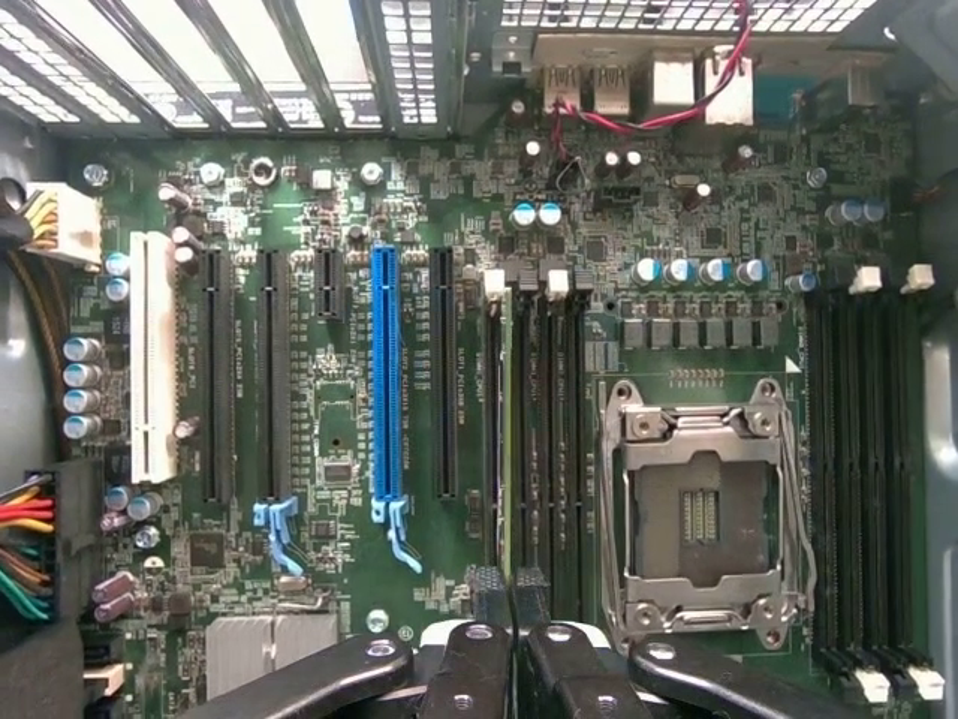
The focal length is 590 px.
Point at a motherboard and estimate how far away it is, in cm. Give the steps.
Position in the image: (554, 345)
Opposite edges: (74, 429), (915, 393)
Span in the image = √((915 − 74)² + (429 − 393)²) = 842 px
Actual span ≈ 31.2 cm
Distance from the camera = focal length × actual span / span in the image = 590 × 31.2 / 842 = 21.9 cm
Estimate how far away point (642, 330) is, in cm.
22.0
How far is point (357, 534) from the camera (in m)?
0.216
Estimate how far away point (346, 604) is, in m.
0.215
